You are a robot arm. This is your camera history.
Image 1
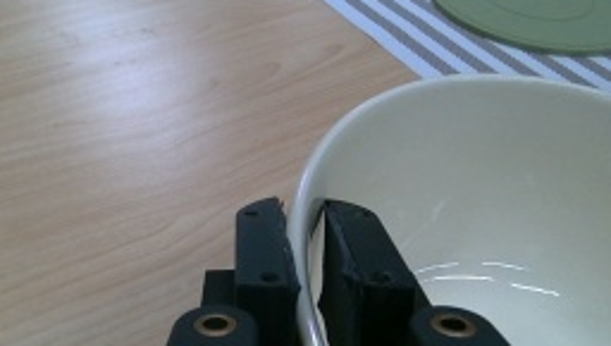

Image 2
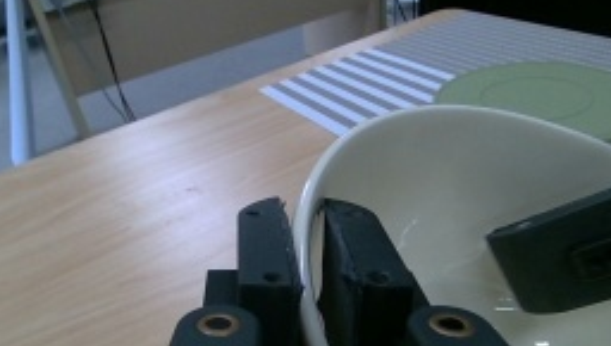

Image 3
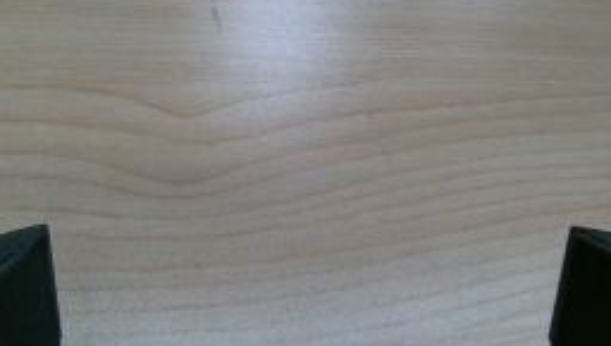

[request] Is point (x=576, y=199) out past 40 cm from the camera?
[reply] no
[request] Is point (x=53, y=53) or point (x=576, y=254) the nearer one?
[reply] Point (x=576, y=254) is in front.
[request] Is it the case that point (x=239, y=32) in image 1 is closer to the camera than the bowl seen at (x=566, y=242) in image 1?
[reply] no
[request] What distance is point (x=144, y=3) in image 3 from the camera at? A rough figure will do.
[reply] Somewhere near 18 cm.
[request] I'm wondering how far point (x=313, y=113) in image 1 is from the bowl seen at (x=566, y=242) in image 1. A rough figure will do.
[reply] roughly 17 cm
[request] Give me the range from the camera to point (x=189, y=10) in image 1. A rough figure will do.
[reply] About 38 cm from the camera.
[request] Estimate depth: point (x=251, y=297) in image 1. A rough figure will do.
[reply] Close to 7 cm.
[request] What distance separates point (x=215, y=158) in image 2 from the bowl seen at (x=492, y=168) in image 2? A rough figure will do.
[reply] About 33 cm apart.
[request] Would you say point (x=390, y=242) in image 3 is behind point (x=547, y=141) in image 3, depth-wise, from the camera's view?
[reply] no
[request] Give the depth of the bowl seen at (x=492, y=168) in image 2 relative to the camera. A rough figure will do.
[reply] That's 15 cm.
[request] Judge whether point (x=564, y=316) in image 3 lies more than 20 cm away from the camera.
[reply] no
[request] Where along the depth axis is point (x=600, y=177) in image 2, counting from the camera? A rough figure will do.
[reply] Roughly 15 cm from the viewpoint.
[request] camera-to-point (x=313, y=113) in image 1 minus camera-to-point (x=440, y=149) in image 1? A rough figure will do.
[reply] Point (x=313, y=113) in image 1 is 17 cm farther back.
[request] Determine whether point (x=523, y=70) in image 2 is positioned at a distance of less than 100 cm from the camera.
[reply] yes
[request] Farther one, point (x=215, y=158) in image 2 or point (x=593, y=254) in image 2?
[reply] Looks like point (x=215, y=158) in image 2.
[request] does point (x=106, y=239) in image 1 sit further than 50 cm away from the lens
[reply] no
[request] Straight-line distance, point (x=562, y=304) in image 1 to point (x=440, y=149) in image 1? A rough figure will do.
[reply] About 7 cm apart.
